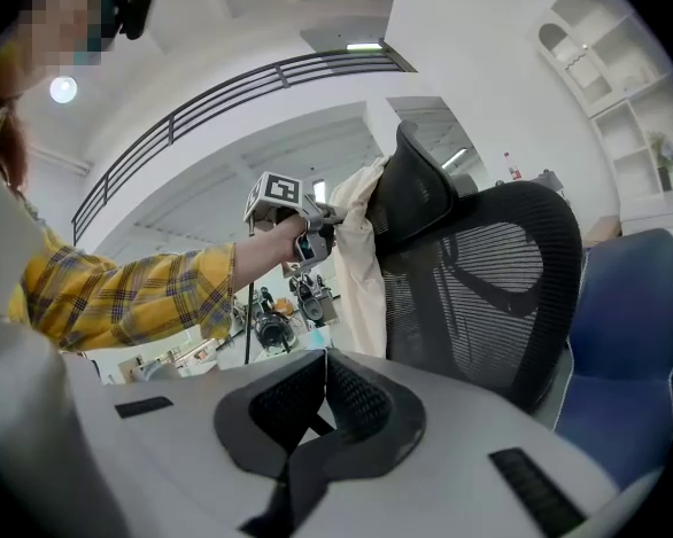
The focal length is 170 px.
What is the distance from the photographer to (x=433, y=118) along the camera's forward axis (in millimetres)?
1980

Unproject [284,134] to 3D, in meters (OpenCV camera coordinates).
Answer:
(-0.496, -1.300, 1.373)

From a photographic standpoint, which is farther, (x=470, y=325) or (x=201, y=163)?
(x=201, y=163)

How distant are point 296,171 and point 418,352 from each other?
9.339 ft

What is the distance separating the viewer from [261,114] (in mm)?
1198

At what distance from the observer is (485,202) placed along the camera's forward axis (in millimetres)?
146

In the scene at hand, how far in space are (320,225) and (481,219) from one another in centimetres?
21.3

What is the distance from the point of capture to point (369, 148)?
8.145 feet

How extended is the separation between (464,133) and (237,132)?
3873 mm

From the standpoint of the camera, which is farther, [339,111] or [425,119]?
[425,119]

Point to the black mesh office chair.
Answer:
(476, 279)

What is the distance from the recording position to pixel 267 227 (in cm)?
28.8

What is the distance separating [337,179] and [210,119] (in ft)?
7.991

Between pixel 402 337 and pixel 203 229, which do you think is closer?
pixel 402 337

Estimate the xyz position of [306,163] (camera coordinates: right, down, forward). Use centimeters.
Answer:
(-44.9, -159.2, 233.3)

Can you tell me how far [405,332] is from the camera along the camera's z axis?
11.22 inches

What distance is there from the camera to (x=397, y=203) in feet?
0.830

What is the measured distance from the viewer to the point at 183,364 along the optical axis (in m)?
2.870
